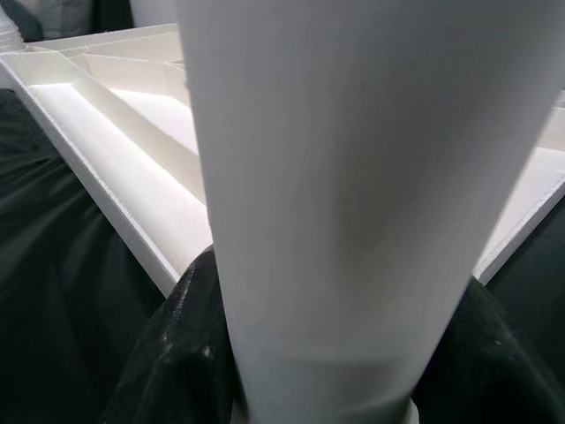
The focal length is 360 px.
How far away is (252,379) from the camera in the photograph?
0.200 feet

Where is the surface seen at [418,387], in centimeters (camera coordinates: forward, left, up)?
(6.3, -2.4, -3.2)

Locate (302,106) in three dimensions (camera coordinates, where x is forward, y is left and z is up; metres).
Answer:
(0.045, -0.003, 0.013)

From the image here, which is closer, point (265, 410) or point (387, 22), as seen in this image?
point (387, 22)

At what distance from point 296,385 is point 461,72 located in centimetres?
5.0

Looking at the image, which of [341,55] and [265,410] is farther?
[265,410]

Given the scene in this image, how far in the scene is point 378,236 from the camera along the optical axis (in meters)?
0.051

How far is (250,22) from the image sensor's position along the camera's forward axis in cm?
4.3

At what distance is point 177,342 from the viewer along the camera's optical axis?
55mm

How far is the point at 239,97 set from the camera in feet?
0.159

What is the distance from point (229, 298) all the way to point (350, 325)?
2.0 centimetres

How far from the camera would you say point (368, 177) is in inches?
1.86

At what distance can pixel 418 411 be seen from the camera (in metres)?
0.064

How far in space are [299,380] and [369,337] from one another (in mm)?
13

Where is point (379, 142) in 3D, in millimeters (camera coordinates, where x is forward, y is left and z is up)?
(45, -12, 8)

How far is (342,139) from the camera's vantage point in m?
0.045

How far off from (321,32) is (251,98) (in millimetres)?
12

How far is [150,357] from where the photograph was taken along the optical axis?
0.055m
